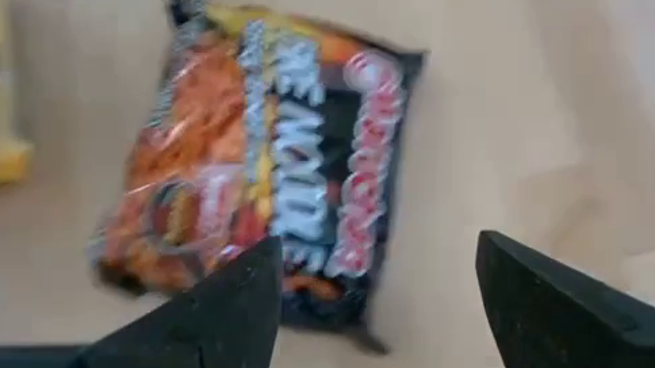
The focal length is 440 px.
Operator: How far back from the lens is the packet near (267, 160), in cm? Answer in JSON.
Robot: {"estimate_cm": 16.4}
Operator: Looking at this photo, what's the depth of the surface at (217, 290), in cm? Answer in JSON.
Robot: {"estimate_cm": 7.6}
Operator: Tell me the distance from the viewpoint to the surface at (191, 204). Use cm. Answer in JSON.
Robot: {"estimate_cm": 15.8}
